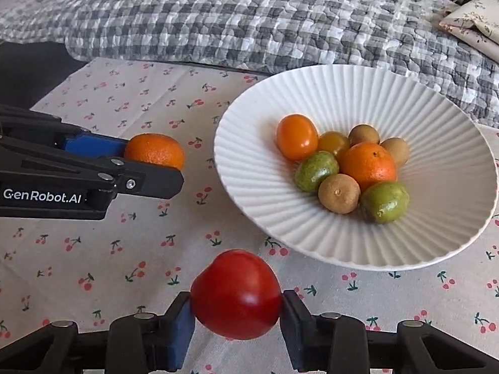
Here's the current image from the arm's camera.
What distance separates the red tomato @ <236, 296> from the camera? Roughly is fine. Reply in plain English. As far as I can tell, the red tomato @ <236, 296> is 5 in from the camera.
Planning a pinch grasp: is the red tomato @ <236, 296> narrower than the 3 in finger gap? True or false? True.
How far is the white ribbed plate @ <448, 176> located from the red tomato @ <236, 296>? Roughly is fine. Reply in plain English. Measured in 3D, the distance from the white ribbed plate @ <448, 176> to the red tomato @ <236, 296> is 8 in.
